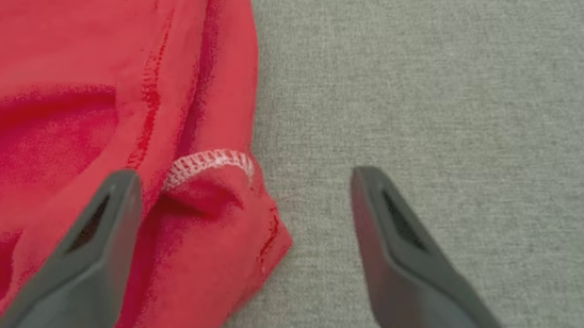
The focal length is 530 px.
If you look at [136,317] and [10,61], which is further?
[10,61]

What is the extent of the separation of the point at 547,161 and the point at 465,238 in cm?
4.5

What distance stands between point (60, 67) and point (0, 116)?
0.091 ft

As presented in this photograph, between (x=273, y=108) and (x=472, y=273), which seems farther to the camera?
(x=273, y=108)

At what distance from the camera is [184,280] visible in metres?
0.135

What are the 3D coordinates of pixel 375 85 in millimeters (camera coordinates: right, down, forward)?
(32, -30, 208)

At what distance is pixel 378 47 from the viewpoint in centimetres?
22.3

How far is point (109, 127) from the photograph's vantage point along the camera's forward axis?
0.557 ft

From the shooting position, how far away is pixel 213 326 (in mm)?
136

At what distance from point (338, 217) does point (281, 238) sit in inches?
0.84

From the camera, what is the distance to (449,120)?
19.8 cm

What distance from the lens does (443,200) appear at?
17.6 centimetres

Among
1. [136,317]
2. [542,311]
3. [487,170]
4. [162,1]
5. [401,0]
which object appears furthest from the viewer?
[401,0]

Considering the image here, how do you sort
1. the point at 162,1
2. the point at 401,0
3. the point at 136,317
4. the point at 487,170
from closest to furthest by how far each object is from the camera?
the point at 136,317
the point at 487,170
the point at 162,1
the point at 401,0

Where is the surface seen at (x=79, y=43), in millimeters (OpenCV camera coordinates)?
(-82, -47, 194)

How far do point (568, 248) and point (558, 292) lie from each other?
0.051 ft

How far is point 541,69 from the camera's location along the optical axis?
217mm

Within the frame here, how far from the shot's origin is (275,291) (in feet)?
0.512

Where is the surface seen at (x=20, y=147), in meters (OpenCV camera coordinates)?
(-0.091, -0.005, 0.166)

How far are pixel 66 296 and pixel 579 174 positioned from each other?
0.170 metres

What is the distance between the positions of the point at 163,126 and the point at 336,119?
0.070 metres

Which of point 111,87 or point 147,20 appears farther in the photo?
point 147,20

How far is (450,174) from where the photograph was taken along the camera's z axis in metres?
0.183
